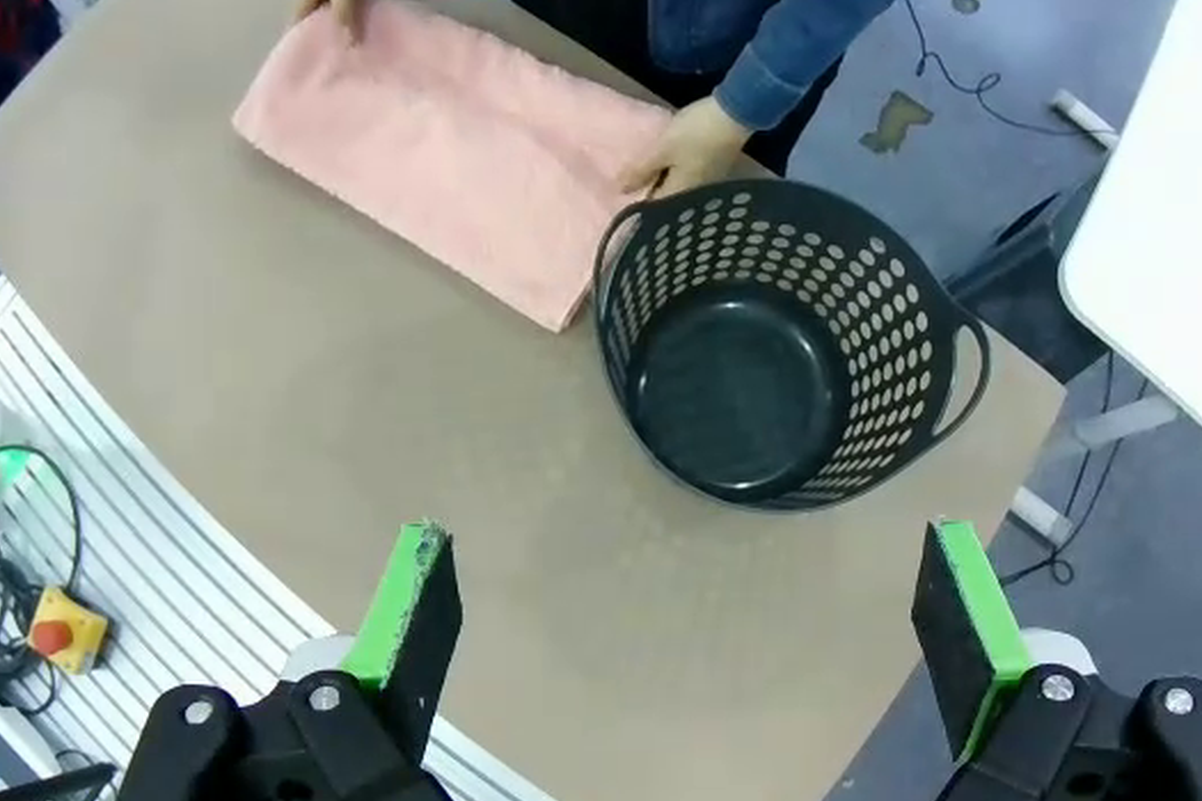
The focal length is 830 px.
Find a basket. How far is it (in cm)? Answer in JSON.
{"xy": [777, 337], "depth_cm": 76.2}
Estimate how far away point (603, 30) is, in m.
0.82
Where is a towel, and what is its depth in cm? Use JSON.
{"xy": [472, 147], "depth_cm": 76.3}
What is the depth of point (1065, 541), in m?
1.62
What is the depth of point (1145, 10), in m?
2.13
